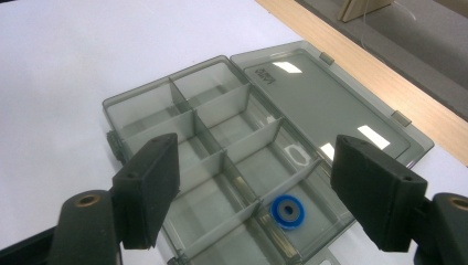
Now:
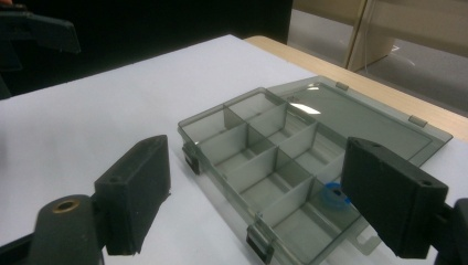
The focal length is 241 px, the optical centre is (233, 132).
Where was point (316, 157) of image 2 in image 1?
[276, 155]
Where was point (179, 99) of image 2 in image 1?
[123, 54]
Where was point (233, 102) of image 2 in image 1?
[182, 74]
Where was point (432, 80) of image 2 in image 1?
[428, 39]
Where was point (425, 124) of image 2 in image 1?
[408, 123]
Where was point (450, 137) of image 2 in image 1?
[432, 145]
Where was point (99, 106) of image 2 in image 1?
[14, 52]
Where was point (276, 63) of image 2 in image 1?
[255, 13]
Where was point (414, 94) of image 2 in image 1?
[406, 53]
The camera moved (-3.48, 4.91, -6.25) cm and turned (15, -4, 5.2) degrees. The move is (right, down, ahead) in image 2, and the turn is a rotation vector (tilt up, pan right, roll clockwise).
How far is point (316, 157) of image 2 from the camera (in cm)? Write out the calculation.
Match in image 1: (276, 155)
Lens distortion: small
Without the rotation = (276, 155) rotated by (-15, 4, -5.2) degrees = (302, 217)
Shift in y = 217 − 157 = 60 px
Pixels from centre = 217 − 132 = 85 px
Depth = (focal length × move down − pixels from centre × move ahead) ÷ shift = (241 × 4.91 − 85 × (-6.25)) ÷ 60 = (1183.31 − (-531.25)) ÷ 60 = 1714.56 ÷ 60 = 28.6 cm
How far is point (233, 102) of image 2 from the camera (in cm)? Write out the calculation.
Match in image 1: (182, 74)
Lens distortion: small
Without the rotation = (182, 74) rotated by (-15, 4, -5.2) degrees = (198, 142)
Shift in y = 142 − 102 = 40 px
Pixels from centre = 142 − 132 = 10 px
Depth = (focal length × move down − pixels from centre × move ahead) ÷ shift = (241 × 4.91 − 10 × (-6.25)) ÷ 40 = (1183.31 − (-62.5)) ÷ 40 = 1245.81 ÷ 40 = 31.1 cm
